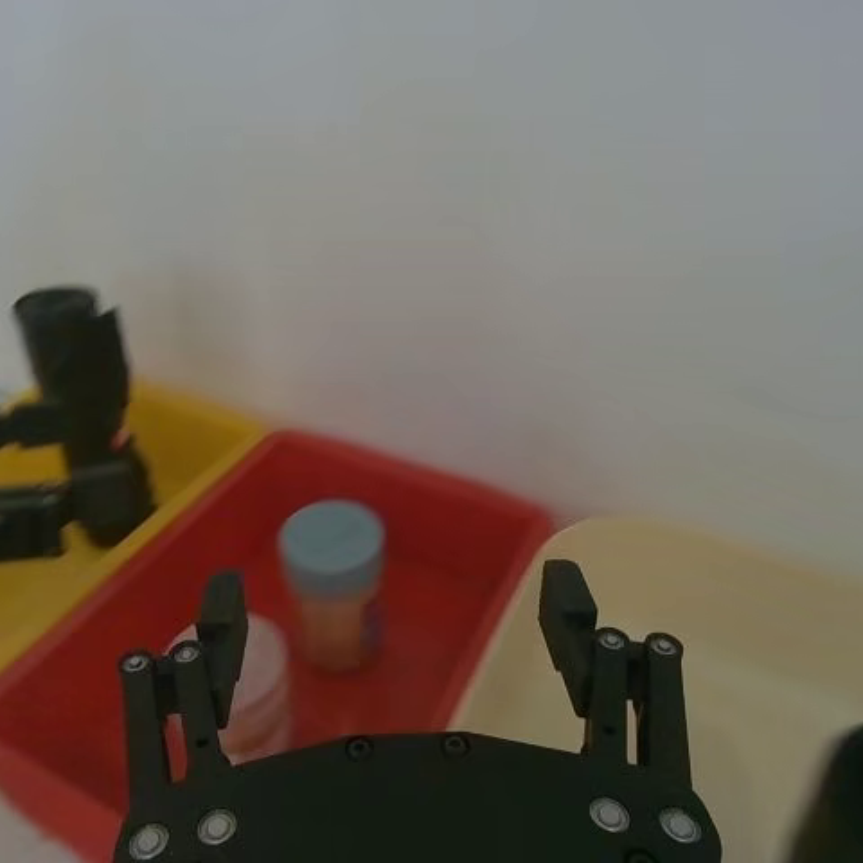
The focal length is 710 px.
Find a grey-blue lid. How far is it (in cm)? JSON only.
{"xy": [329, 540], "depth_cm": 34.4}
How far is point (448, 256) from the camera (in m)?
0.352
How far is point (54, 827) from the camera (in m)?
0.247
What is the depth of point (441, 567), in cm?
42.4
